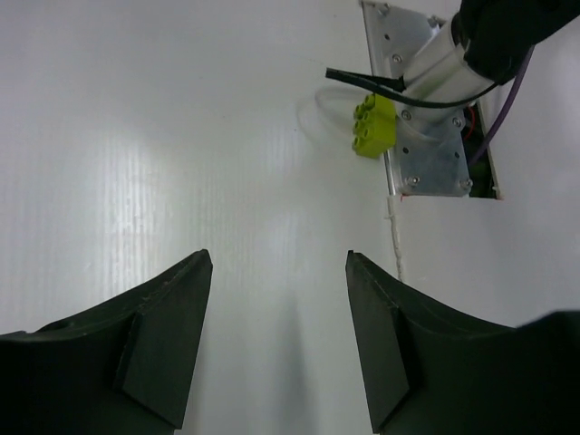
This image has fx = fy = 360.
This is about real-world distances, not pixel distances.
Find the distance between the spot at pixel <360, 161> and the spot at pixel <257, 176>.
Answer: Roughly 9.5 cm.
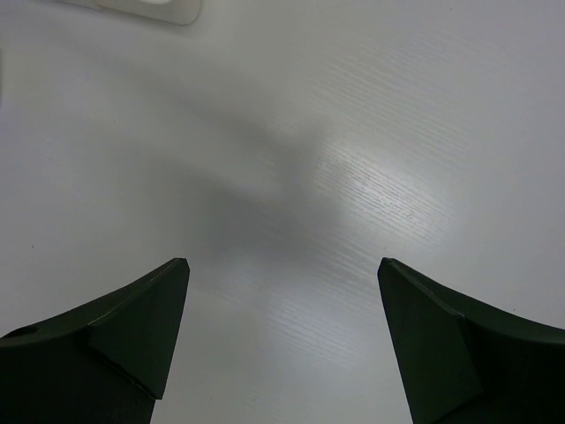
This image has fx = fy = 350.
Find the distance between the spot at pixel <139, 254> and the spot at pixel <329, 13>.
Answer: Roughly 22.6 cm.
